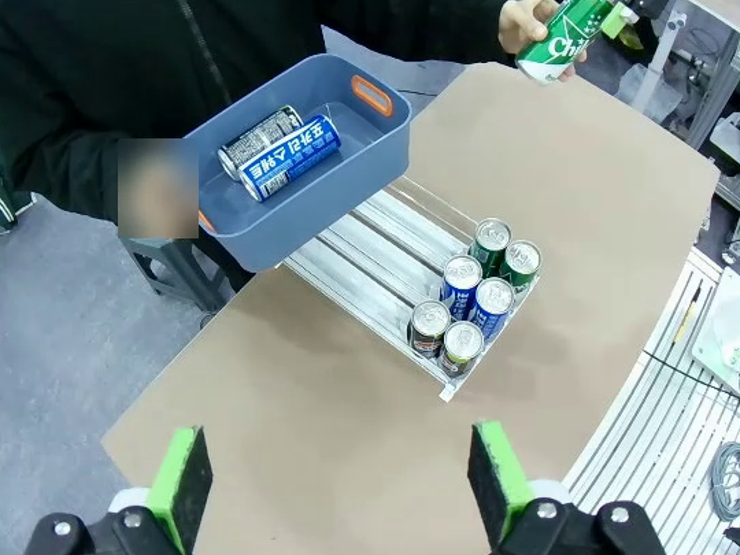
Which of these two is further from the camera: the blue-and-white can at [289, 162], the tan rectangular table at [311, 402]?
Answer:
The tan rectangular table
If I'm looking through this camera, how far away is the black can at [259, 143]?
Answer:
Around 61.4 cm
What would the blue-and-white can at [289, 162] measure tip to tip?
Answer:
Around 13.5 cm
